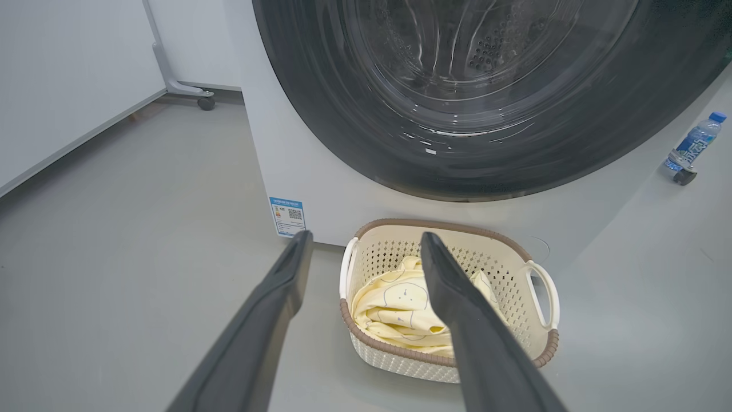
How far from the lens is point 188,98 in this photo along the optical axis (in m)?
1.165

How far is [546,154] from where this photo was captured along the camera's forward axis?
13.45 inches

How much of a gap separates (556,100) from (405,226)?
0.925 ft

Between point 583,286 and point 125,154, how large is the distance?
4.360ft

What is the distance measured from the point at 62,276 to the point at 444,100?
2.645 feet

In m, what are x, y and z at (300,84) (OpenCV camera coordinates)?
(-0.081, -0.167, 0.343)

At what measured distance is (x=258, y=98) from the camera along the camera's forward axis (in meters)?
0.394

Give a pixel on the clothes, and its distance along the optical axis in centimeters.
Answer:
(394, 304), 42.2 centimeters

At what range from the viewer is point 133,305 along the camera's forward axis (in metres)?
0.509

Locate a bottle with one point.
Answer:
(694, 141)

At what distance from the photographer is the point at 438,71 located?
0.393 metres

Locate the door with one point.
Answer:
(331, 131)

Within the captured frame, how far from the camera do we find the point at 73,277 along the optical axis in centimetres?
54.4

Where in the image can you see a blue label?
(287, 216)

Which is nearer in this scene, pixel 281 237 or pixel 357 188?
pixel 357 188

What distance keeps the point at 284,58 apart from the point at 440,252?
0.334 metres

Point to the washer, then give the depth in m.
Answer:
[297, 142], 0.434 m

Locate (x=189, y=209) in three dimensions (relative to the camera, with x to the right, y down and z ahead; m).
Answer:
(-0.448, -0.025, 0.701)

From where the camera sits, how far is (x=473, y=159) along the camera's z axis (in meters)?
0.370

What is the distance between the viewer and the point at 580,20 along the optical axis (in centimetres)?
30.5

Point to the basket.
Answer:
(394,361)

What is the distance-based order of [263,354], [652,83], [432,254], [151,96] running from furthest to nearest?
[151,96] > [652,83] > [432,254] > [263,354]

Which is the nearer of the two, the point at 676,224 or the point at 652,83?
the point at 652,83
